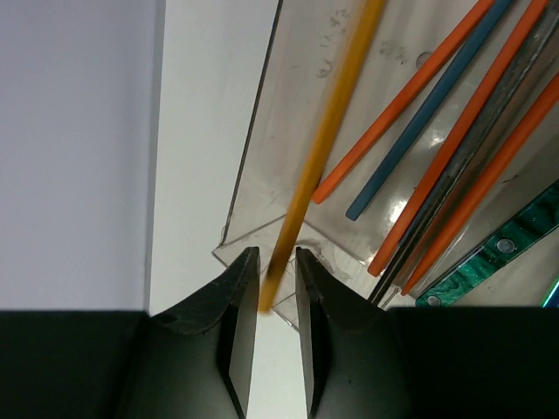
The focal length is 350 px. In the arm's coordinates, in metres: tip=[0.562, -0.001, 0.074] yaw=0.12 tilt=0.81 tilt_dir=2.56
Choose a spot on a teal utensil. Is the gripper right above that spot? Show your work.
Teal utensil: pixel (502, 249)
Going straight down, the gripper lands at: (281, 252)
Gap right in the image ≈ 0.076 m
Gap up in the image ≈ 0.006 m
Image right, in the arm's axes = (cos(yaw), sin(yaw)) = (cos(0.12), sin(0.12)) = (0.993, 0.120)
Image up, in the arm's axes = (-sin(yaw), cos(yaw)) = (-0.120, 0.993)
Move = gap right * image right + gap up * image up = 0.076 * (0.993, 0.120) + 0.006 * (-0.120, 0.993) = (0.075, 0.015) m
Goal = tip + move = (0.562, -0.001) + (0.075, 0.015) = (0.637, 0.014) m
Distance to move = sqrt(0.075^2 + 0.015^2) = 0.076 m
Lined up (within 0.02 m)? 0.076 >= 0.02, so no
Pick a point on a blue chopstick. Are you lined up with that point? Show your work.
Blue chopstick: pixel (437, 105)
Going straight down, the gripper lands at: (281, 252)
Gap right in the image ≈ 0.041 m
Gap up in the image ≈ 0.061 m
Image right, in the arm's axes = (cos(yaw), sin(yaw)) = (cos(0.12), sin(0.12)) = (0.993, 0.120)
Image up, in the arm's axes = (-sin(yaw), cos(yaw)) = (-0.120, 0.993)
Move = gap right * image right + gap up * image up = 0.041 * (0.993, 0.120) + 0.061 * (-0.120, 0.993) = (0.033, 0.065) m
Goal = tip + move = (0.562, -0.001) + (0.033, 0.065) = (0.595, 0.064) m
Distance to move = sqrt(0.033^2 + 0.065^2) = 0.073 m
Lined up (within 0.02 m)? 0.073 >= 0.02, so no
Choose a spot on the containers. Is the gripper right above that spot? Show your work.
Containers: pixel (253, 157)
Going straight down, the gripper lands at: (281, 252)
Gap right in the image ≈ -0.072 m
Gap up in the image ≈ 0.022 m
Image right, in the arm's axes = (cos(yaw), sin(yaw)) = (cos(0.12), sin(0.12)) = (0.993, 0.120)
Image up, in the arm's axes = (-sin(yaw), cos(yaw)) = (-0.120, 0.993)
Move = gap right * image right + gap up * image up = -0.072 * (0.993, 0.120) + 0.022 * (-0.120, 0.993) = (-0.074, 0.013) m
Goal = tip + move = (0.562, -0.001) + (-0.074, 0.013) = (0.488, 0.012) m
Distance to move = sqrt((-0.074)^2 + 0.013^2) = 0.075 m
Lined up (within 0.02 m)? 0.075 >= 0.02, so no
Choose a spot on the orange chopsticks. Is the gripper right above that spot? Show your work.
Orange chopsticks: pixel (410, 87)
Going straight down, the gripper lands at: (281, 252)
Gap right in the image ≈ 0.028 m
Gap up in the image ≈ 0.067 m
Image right, in the arm's axes = (cos(yaw), sin(yaw)) = (cos(0.12), sin(0.12)) = (0.993, 0.120)
Image up, in the arm's axes = (-sin(yaw), cos(yaw)) = (-0.120, 0.993)
Move = gap right * image right + gap up * image up = 0.028 * (0.993, 0.120) + 0.067 * (-0.120, 0.993) = (0.020, 0.070) m
Goal = tip + move = (0.562, -0.001) + (0.020, 0.070) = (0.582, 0.069) m
Distance to move = sqrt(0.020^2 + 0.070^2) = 0.073 m
Lined up (within 0.02 m)? 0.073 >= 0.02, so no
